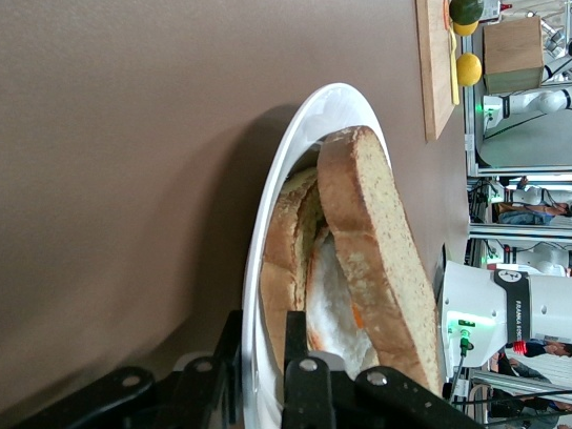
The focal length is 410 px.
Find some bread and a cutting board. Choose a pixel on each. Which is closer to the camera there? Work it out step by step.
Bread: at (298, 212), depth ≈ 18.7 cm
Cutting board: at (433, 35), depth ≈ 64.1 cm
Comparison: 18.7 < 64.1
Answer: bread
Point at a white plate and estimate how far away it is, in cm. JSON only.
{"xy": [335, 107], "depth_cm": 21.5}
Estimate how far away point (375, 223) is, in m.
0.175
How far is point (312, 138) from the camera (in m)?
0.206
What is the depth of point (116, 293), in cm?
12.7
